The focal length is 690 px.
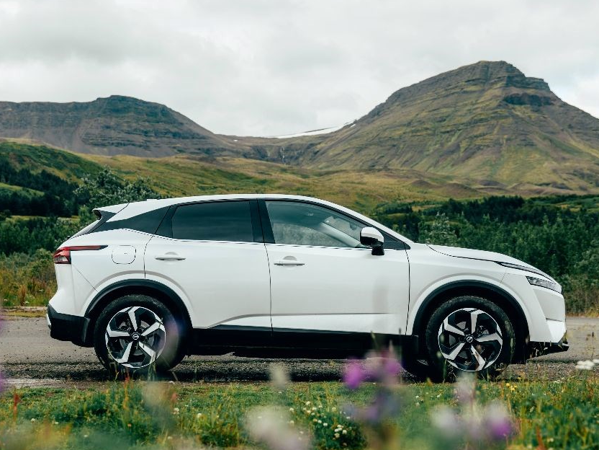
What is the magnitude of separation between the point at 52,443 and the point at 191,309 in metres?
2.95

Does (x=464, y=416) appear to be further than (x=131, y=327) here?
No

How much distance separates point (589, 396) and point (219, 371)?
3.70 meters

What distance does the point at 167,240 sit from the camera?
6.50m

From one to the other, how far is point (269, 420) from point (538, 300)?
3658 millimetres

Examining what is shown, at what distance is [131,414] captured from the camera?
14.4 ft

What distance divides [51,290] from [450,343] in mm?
12508

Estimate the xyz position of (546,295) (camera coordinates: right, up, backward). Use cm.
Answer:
(232, -66, -645)

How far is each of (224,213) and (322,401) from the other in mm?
2289

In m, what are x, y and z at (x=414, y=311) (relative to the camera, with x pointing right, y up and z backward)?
(1.05, -0.79, -6.27)

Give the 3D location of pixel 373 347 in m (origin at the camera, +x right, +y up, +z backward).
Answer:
(0.68, -1.12, -6.33)

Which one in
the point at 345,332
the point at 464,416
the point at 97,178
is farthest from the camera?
the point at 97,178

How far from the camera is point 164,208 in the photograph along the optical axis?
6725mm

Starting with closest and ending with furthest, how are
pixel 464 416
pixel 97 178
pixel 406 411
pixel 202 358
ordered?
1. pixel 464 416
2. pixel 406 411
3. pixel 202 358
4. pixel 97 178

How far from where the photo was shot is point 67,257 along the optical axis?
6.45m

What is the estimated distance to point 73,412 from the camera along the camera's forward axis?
4628mm

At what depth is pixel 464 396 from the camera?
4110 mm

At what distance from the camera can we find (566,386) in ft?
16.6

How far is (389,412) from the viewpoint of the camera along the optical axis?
3608mm

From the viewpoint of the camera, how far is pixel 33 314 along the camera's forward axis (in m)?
12.9

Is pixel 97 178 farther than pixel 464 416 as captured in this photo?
Yes

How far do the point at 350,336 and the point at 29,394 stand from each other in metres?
2.76

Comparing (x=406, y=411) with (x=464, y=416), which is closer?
(x=464, y=416)
